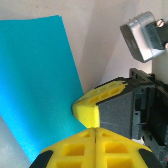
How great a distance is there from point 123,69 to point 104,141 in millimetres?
209

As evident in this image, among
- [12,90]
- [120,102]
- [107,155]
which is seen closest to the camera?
[107,155]

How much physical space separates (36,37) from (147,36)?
0.098m

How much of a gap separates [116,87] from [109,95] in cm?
1.5

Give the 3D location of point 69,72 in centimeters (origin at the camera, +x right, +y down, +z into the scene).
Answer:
(-1.6, -1.3, 15.0)

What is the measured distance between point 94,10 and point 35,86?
12.7 centimetres

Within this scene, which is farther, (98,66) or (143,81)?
(98,66)

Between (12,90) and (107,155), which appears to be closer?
(107,155)

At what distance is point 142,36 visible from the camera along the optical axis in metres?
0.122

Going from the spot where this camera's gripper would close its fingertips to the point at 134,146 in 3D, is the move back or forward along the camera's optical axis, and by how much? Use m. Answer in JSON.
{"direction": "back", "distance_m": 0.029}

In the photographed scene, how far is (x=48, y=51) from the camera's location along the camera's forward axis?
5.03 inches

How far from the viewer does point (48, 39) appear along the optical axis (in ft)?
0.413

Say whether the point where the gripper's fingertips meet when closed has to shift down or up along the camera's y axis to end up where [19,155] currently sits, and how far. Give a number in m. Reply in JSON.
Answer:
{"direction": "down", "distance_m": 0.024}

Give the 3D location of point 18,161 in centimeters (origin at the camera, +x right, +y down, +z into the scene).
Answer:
(-5.4, 6.4, 11.6)

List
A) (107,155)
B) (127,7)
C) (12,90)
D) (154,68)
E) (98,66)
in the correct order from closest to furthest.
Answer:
(107,155)
(12,90)
(154,68)
(98,66)
(127,7)

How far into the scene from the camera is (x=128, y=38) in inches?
5.49

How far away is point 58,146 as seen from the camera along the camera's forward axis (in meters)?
0.068

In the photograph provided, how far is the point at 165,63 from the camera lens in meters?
0.132

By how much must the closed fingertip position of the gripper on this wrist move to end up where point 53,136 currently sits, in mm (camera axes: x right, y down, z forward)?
(-39, 18, 46)

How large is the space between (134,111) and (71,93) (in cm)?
7.0

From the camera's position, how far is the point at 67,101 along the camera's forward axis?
0.497ft

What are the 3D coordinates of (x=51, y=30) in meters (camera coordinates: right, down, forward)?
(-0.030, -0.049, 0.128)

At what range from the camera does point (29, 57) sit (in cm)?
11.3

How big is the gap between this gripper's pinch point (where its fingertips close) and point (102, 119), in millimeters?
43

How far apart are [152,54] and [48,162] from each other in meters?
0.122

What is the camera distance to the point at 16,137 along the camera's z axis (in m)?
0.111

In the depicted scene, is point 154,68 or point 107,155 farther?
point 154,68
